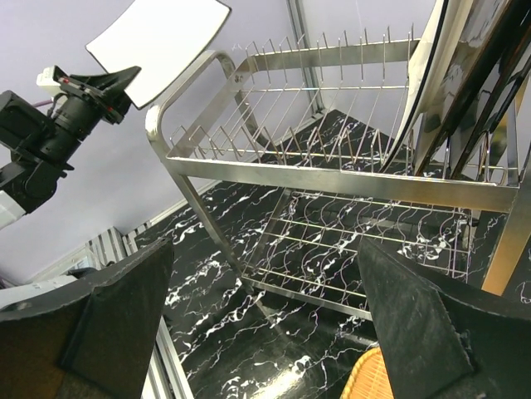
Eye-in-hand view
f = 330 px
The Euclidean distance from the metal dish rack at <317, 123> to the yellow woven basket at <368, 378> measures 709 millimetres.
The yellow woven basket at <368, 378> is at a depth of 474 millimetres.
